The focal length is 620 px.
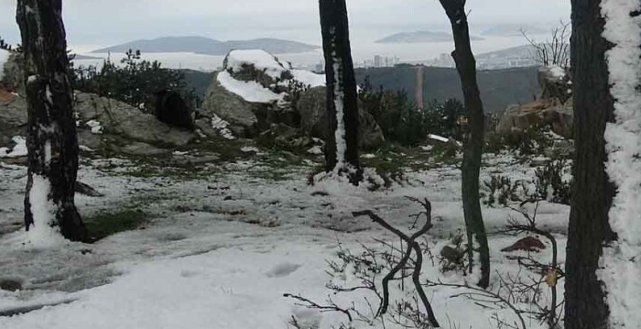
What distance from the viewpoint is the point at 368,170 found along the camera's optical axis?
806 cm

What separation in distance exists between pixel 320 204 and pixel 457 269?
2.90 meters

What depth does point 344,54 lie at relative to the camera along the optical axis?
7.89 m

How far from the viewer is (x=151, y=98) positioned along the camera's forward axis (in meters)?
13.1

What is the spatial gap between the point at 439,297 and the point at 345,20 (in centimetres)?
514

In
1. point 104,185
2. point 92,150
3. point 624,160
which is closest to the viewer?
point 624,160

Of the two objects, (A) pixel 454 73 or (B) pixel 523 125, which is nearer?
(B) pixel 523 125

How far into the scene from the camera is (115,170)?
867cm

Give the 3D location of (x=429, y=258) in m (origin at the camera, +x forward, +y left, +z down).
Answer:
(4.43, -0.78, 0.68)

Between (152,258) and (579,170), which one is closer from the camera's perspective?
(579,170)

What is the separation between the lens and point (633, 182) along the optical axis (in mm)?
1774

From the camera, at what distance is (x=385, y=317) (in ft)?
10.9

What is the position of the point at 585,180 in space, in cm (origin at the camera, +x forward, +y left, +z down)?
(189, -84, 5)

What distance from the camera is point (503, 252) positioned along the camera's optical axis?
4708 mm

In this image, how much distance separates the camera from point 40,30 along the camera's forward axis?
5.17 m

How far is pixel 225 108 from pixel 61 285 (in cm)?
824

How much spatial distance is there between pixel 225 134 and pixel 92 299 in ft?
26.5

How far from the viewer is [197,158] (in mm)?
9857

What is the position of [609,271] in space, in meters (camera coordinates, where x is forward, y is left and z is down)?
(1.84, -0.89, 0.33)

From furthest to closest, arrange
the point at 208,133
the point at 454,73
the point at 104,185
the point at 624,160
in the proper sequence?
the point at 454,73 > the point at 208,133 > the point at 104,185 > the point at 624,160

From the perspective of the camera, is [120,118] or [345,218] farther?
[120,118]

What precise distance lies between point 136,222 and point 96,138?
193 inches

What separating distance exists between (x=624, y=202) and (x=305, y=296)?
2247 millimetres
